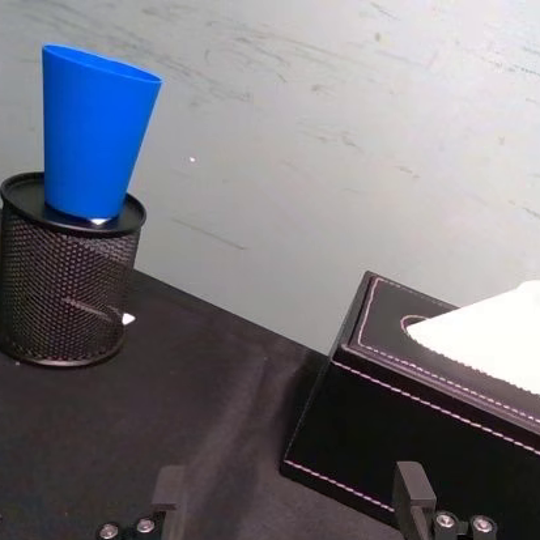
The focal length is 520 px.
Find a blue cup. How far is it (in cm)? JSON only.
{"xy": [101, 98], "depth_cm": 25.8}
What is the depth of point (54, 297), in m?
0.298
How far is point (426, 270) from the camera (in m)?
0.644
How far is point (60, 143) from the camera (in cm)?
27.2
